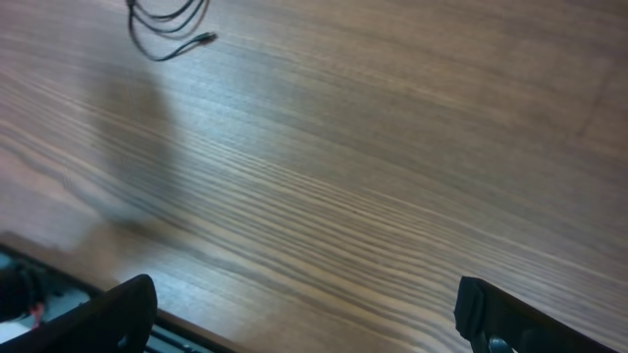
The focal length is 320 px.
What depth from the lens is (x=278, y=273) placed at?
371mm

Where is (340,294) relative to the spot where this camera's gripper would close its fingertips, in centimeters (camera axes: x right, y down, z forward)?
(3.4, 9.9, 26.4)

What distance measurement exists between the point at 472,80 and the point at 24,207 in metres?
0.597

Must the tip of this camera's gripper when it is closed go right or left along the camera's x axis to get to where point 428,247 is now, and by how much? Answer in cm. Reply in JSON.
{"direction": "right", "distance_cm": 12.9}

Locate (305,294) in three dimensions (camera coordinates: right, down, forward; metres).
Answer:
(-0.006, 0.136, 0.364)

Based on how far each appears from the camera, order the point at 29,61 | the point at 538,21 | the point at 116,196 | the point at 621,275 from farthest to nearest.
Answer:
the point at 29,61 → the point at 116,196 → the point at 538,21 → the point at 621,275

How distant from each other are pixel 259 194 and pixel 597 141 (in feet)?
1.218

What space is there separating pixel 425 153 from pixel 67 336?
34.9cm

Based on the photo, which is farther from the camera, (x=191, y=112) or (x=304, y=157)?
(x=191, y=112)

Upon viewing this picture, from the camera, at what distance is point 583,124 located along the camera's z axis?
33.6 cm

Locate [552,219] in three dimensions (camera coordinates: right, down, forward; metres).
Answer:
(0.256, 0.046, 0.333)

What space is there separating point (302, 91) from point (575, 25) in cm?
30.8

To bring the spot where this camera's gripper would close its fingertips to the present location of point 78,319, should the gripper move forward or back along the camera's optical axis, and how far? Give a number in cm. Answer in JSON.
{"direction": "back", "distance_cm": 3.0}

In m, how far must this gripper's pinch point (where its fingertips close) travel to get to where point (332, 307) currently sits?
0.289

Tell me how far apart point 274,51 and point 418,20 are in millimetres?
175

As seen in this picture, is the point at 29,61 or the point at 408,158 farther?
the point at 29,61

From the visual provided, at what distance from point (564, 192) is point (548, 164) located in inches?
1.33

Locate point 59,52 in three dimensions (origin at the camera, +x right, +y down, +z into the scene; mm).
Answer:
(-351, -173, 441)

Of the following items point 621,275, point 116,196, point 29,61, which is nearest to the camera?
point 621,275

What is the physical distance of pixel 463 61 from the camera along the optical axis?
0.359 m

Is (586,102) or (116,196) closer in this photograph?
(586,102)

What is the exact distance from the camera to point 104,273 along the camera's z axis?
1.328 ft

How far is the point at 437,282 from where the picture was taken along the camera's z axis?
1.130 feet

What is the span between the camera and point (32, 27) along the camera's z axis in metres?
0.451

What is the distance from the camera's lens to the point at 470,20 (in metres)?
0.362

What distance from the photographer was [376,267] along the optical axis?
1.165 feet

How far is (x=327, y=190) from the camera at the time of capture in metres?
0.370
